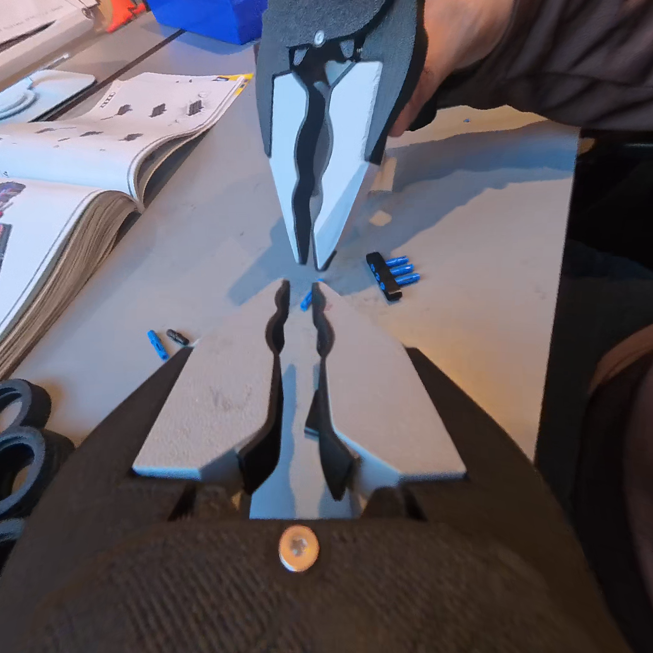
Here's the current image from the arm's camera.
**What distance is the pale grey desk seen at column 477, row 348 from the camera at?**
Approximately 18.8cm

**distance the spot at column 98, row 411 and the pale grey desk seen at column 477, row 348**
Approximately 21.6cm

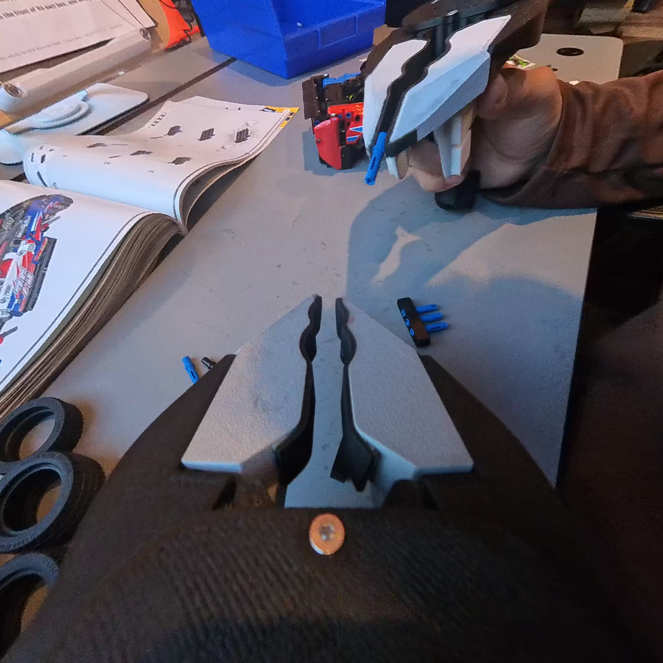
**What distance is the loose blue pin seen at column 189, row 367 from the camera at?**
Approximately 19.2cm

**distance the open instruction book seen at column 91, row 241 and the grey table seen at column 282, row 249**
Approximately 14.2cm

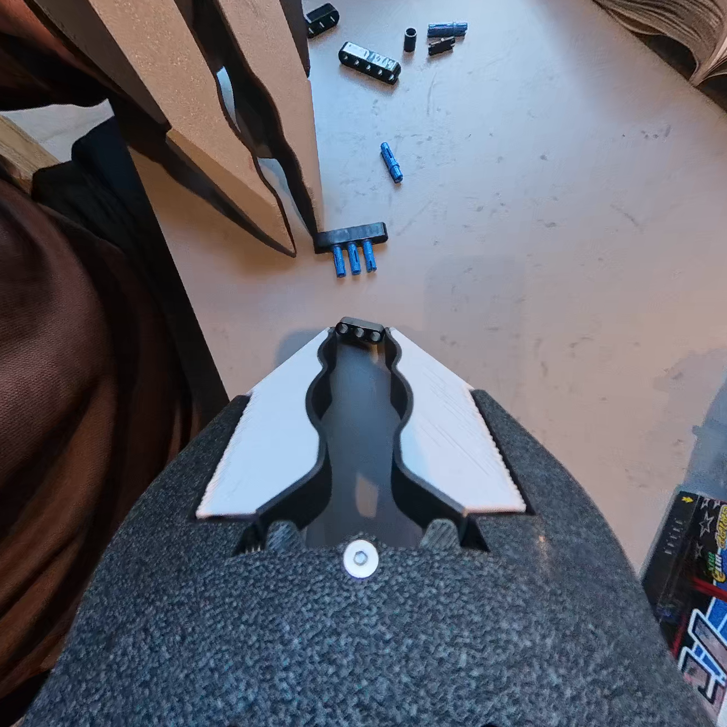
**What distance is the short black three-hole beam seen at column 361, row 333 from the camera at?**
Approximately 14.7cm

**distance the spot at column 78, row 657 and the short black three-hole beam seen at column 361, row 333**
Approximately 12.4cm

